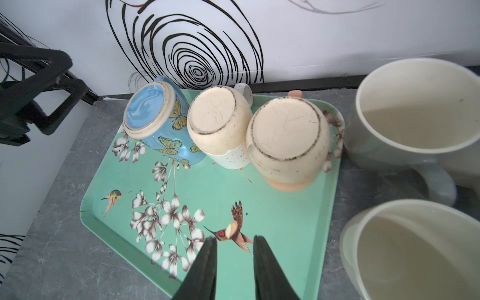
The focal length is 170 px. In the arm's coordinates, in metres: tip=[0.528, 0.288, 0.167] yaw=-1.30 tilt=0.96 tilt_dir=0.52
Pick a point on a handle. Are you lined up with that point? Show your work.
Handle: at (425, 169)
Going straight down, the gripper lands at: (272, 241)
Gap right in the image ≈ 0.132 m
Gap up in the image ≈ 0.049 m
Image right, in the arm's axes = (cos(yaw), sin(yaw)) = (cos(-1.30), sin(-1.30)) = (0.267, -0.964)
Image up, in the arm's axes = (-sin(yaw), cos(yaw)) = (0.964, 0.267)
Move = gap right · image right + gap up · image up = 0.132 · (0.267, -0.964) + 0.049 · (0.964, 0.267) = (0.082, -0.114) m
New position = tip + move = (0.528, 0.288) + (0.082, -0.114) = (0.610, 0.174) m
Length of the move = √(0.082² + (-0.114)²) = 0.140 m
Lined up (within 0.02 m)? 0.140 ≥ 0.02, so no
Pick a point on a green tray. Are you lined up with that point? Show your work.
Green tray: at (285, 217)
Going straight down, the gripper lands at: (272, 241)
Gap right in the image ≈ 0.021 m
Gap up in the image ≈ 0.026 m
Image right, in the arm's axes = (cos(yaw), sin(yaw)) = (cos(-1.30), sin(-1.30)) = (0.267, -0.964)
Image up, in the arm's axes = (-sin(yaw), cos(yaw)) = (0.964, 0.267)
Move = gap right · image right + gap up · image up = 0.021 · (0.267, -0.964) + 0.026 · (0.964, 0.267) = (0.031, -0.013) m
New position = tip + move = (0.528, 0.288) + (0.031, -0.013) = (0.559, 0.275) m
Length of the move = √(0.031² + (-0.013)²) = 0.034 m
Lined up (within 0.02 m)? 0.034 ≥ 0.02, so no
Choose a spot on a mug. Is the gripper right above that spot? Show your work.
Mug: at (414, 119)
Going straight down, the gripper lands at: (272, 241)
Gap right in the image ≈ 0.154 m
Gap up in the image ≈ 0.100 m
Image right, in the arm's axes = (cos(yaw), sin(yaw)) = (cos(-1.30), sin(-1.30)) = (0.267, -0.964)
Image up, in the arm's axes = (-sin(yaw), cos(yaw)) = (0.964, 0.267)
Move = gap right · image right + gap up · image up = 0.154 · (0.267, -0.964) + 0.100 · (0.964, 0.267) = (0.138, -0.122) m
New position = tip + move = (0.528, 0.288) + (0.138, -0.122) = (0.666, 0.166) m
Length of the move = √(0.138² + (-0.122)²) = 0.184 m
Lined up (within 0.02 m)? 0.184 ≥ 0.02, so no
